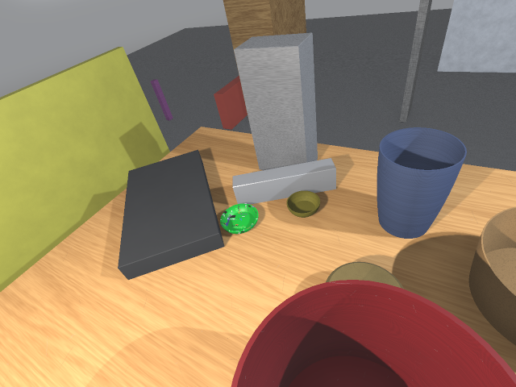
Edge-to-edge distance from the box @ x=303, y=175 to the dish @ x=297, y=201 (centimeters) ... 0.8 cm
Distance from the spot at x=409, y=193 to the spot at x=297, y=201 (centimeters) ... 18.1 cm
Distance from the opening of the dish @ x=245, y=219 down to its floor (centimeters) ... 1.1 cm
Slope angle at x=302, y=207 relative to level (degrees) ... 0 deg
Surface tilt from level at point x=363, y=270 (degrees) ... 0 deg
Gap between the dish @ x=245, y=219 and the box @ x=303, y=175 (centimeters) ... 0.9 cm
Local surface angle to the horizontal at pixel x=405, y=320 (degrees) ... 90 deg
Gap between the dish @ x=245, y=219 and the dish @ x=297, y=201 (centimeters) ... 4.7 cm
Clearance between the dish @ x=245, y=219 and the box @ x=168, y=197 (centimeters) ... 0.4 cm
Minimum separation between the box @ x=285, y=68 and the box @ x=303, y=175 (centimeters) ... 1.4 cm
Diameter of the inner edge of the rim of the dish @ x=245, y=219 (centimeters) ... 5.7 cm
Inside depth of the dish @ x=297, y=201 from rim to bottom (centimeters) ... 1.5 cm
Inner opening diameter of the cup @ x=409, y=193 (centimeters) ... 8.5 cm
